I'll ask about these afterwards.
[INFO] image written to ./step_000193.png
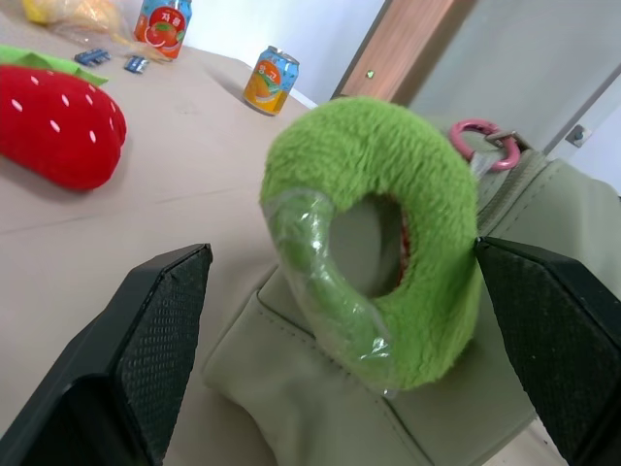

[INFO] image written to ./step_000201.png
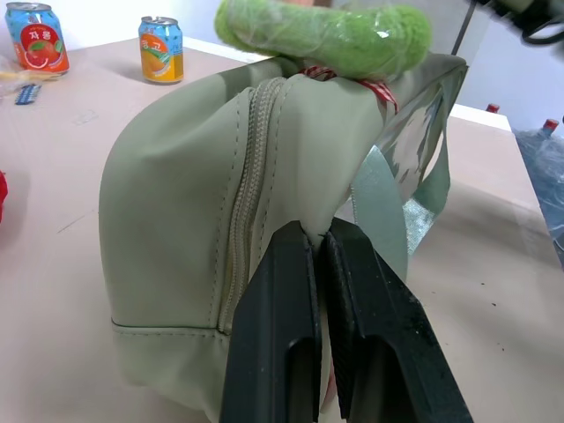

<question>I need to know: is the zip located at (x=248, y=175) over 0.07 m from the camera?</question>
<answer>Yes.</answer>
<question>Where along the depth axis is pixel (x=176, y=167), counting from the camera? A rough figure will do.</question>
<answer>Roughly 0.10 m.</answer>
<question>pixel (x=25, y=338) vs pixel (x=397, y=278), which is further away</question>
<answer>Pixel (x=25, y=338).</answer>
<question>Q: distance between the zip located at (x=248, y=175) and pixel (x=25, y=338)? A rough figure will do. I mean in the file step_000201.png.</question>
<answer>Roughly 0.18 m.</answer>
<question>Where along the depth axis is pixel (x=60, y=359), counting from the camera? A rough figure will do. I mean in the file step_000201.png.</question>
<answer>Roughly 0.19 m.</answer>
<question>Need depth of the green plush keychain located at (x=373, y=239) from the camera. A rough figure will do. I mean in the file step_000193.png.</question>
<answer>Roughly 0.11 m.</answer>
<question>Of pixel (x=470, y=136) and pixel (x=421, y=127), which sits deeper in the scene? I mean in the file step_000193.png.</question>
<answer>Pixel (x=470, y=136).</answer>
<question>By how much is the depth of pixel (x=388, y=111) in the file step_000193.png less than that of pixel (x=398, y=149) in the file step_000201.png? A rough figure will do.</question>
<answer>0.06 m.</answer>
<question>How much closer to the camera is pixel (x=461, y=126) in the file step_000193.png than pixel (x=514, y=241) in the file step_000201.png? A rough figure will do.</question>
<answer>0.20 m.</answer>
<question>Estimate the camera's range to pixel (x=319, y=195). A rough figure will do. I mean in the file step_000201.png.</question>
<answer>Roughly 0.09 m.</answer>
